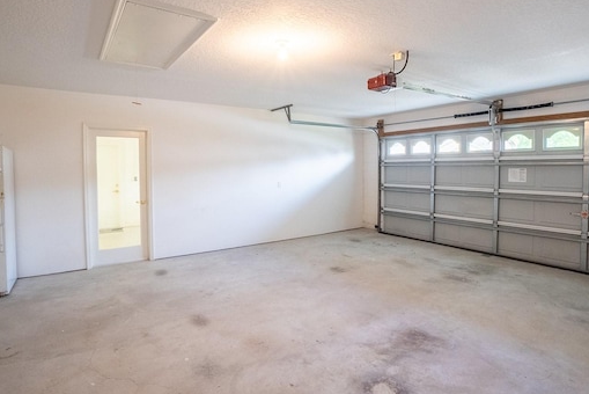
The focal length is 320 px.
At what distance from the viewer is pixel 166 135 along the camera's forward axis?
16.4 feet

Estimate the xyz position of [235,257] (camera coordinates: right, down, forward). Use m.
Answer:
(-0.94, 0.95, 5.15)

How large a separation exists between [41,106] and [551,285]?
6.80 metres

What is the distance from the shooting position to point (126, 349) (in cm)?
261

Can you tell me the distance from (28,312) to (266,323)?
2380 millimetres

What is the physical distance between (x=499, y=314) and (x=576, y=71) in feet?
9.60

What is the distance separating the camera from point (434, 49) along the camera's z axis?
9.67 feet

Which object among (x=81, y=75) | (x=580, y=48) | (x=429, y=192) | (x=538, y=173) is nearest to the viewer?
(x=580, y=48)

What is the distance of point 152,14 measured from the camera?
2.19m

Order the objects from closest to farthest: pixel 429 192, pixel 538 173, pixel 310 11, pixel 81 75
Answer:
1. pixel 310 11
2. pixel 81 75
3. pixel 538 173
4. pixel 429 192

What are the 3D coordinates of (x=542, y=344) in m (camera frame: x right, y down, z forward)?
(1.99, 1.18, 2.65)

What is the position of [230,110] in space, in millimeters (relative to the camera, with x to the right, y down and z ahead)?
(-1119, -1522, 5551)

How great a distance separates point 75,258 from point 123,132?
189 centimetres

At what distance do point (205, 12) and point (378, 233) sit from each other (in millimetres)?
5820

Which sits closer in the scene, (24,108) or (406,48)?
(406,48)

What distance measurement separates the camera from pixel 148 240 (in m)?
5.01

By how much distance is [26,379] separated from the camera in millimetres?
2241

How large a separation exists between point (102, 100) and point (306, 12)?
3650 millimetres

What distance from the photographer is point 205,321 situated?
10.0 feet

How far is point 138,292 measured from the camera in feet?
12.3

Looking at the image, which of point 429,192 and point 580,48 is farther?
point 429,192

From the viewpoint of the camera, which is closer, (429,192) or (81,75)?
(81,75)

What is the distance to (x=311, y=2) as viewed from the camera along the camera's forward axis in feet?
6.76
